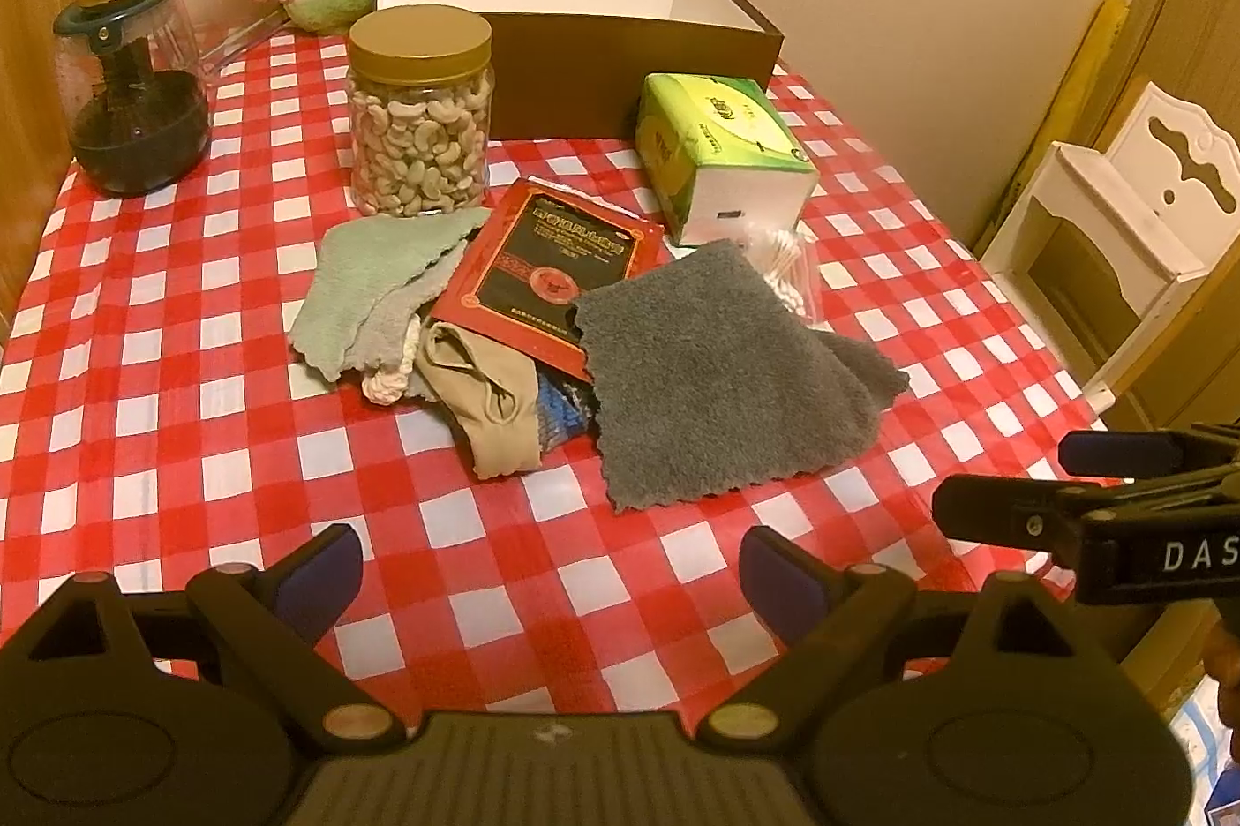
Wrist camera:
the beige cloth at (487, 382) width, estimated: 4.9 cm
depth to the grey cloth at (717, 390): 35.2 cm
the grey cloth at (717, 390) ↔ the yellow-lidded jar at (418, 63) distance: 25.6 cm
